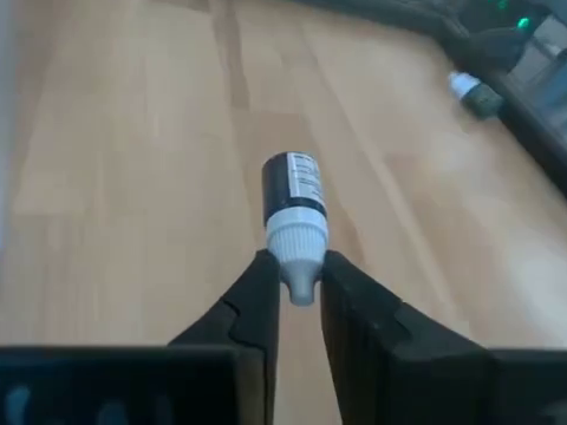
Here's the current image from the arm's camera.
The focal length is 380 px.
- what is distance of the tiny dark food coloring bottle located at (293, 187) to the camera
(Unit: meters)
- 0.111 meters
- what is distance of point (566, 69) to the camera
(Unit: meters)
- 2.767 meters
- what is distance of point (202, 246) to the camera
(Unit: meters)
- 0.154 meters
